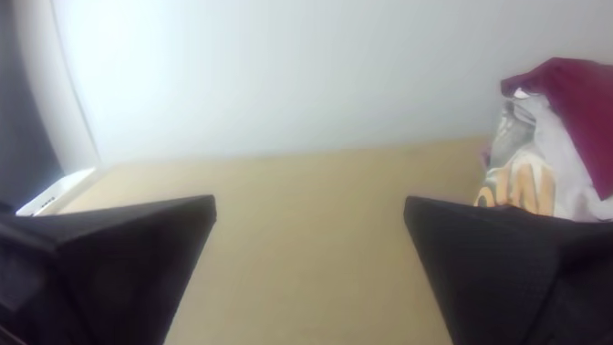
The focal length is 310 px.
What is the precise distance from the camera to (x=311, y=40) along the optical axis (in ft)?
2.130

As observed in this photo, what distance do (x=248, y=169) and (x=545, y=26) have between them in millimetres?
720

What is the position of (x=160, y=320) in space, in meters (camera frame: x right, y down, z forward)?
(-0.041, 0.044, 0.075)

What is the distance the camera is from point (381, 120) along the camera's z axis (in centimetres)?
69.4

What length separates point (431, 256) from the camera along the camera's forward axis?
0.090 m

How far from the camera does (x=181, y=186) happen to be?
665 mm

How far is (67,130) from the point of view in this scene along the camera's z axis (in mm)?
1245

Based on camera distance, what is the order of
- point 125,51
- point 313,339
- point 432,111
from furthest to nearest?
point 125,51, point 432,111, point 313,339

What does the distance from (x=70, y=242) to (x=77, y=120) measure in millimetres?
1513

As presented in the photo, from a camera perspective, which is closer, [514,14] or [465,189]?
[465,189]

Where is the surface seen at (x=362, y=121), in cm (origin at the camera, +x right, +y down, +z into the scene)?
(13.0, -11.6, 71.1)

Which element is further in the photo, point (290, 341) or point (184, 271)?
point (290, 341)

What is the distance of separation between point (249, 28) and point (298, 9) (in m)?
0.134

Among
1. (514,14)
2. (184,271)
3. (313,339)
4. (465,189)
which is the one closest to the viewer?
(184,271)

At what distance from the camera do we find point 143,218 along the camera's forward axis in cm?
7.2

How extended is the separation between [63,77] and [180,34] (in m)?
0.832

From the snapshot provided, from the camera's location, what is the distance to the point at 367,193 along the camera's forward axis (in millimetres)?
478

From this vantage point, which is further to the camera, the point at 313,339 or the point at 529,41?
the point at 529,41

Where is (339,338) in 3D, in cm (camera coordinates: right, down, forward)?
(3.1, 16.3, 27.5)

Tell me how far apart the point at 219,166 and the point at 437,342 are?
1.970 ft

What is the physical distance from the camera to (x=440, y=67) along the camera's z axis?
590 millimetres

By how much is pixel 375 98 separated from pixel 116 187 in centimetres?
72.2

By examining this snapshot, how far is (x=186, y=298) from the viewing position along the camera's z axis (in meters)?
0.363
